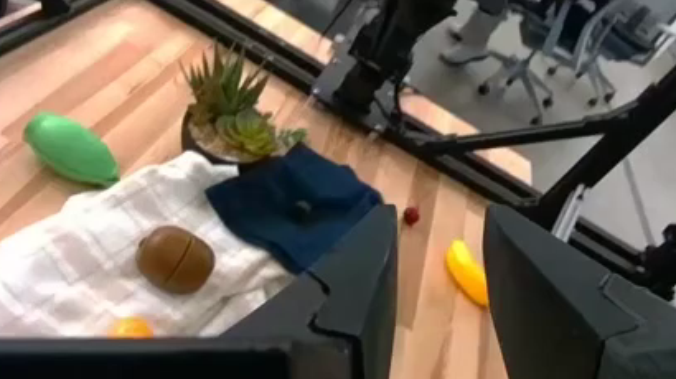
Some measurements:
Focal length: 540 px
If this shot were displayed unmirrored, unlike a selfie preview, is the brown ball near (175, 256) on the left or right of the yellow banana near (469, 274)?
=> left
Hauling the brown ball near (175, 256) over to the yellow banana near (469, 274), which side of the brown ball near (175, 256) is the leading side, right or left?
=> right
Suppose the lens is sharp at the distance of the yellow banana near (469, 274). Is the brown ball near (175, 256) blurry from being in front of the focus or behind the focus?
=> in front of the focus
